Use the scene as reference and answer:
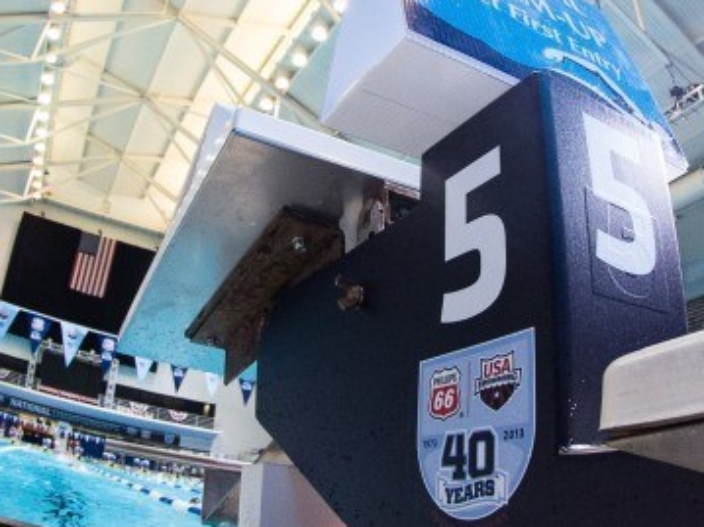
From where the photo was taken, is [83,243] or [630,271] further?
[83,243]

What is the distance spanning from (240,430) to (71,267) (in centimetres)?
1017

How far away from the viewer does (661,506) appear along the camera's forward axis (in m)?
0.83

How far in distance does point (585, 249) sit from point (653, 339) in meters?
0.20

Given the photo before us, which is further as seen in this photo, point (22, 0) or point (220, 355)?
point (22, 0)

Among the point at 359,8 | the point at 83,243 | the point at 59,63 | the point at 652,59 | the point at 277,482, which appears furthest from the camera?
the point at 83,243

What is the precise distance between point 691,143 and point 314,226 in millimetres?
13136

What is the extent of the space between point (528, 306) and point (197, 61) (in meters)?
14.9

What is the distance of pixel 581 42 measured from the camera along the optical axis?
1537mm

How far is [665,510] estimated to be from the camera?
2.72ft

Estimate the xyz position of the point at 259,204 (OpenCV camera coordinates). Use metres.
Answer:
(-0.25, -0.16, 1.66)

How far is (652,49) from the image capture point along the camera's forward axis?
11.0 metres

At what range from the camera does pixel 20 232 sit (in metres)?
22.6

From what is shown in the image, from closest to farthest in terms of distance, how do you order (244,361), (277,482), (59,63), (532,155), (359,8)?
(532,155) → (359,8) → (277,482) → (244,361) → (59,63)

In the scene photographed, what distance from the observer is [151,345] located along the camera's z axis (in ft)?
8.57

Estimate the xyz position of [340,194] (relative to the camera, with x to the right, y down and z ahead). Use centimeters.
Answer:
(-4, -18, 164)

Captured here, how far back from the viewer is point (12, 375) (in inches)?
909

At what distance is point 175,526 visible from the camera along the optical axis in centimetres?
641

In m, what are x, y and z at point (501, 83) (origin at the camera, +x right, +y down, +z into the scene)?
(0.27, -0.34, 1.26)

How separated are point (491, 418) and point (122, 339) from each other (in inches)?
80.7

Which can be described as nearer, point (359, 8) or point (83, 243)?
point (359, 8)

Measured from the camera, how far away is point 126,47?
14.2 meters

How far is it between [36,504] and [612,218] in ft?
20.6
